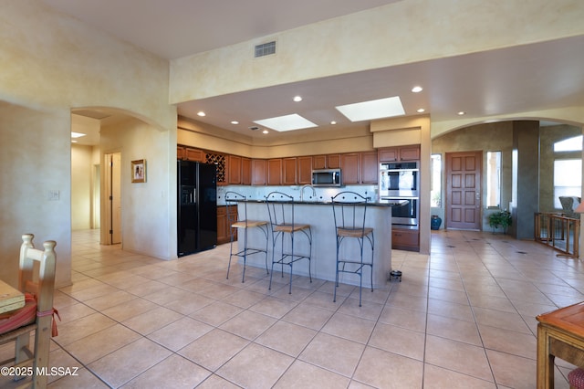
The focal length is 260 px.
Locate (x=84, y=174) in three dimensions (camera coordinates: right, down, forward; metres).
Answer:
(-6.74, -0.64, 8.39)

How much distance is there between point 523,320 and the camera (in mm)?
2465

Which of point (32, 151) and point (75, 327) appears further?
point (32, 151)

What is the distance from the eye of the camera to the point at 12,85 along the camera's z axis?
9.37 ft

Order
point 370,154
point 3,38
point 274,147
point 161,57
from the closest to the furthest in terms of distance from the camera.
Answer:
1. point 3,38
2. point 161,57
3. point 370,154
4. point 274,147

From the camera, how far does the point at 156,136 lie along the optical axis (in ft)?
15.4

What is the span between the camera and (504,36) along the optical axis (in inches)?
100

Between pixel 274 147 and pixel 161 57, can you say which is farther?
pixel 274 147

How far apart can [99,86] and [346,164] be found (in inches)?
191

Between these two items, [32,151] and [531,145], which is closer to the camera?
[32,151]

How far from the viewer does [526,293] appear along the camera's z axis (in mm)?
3094

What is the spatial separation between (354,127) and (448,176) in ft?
13.4

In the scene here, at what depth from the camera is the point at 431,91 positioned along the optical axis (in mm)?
3746

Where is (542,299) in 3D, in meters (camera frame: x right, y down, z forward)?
(2.83, 1.18, 2.93)

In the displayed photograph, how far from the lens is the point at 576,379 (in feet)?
3.70

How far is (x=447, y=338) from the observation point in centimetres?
216

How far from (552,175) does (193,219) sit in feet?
31.7

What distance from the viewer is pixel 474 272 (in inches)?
154

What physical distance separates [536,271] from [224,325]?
4.57m

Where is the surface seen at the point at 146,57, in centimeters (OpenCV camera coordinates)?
(-232, -217, 411)

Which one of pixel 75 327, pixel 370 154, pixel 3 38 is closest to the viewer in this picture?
pixel 75 327

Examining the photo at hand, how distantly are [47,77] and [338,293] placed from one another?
436cm

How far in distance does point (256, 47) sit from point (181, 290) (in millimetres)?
3398
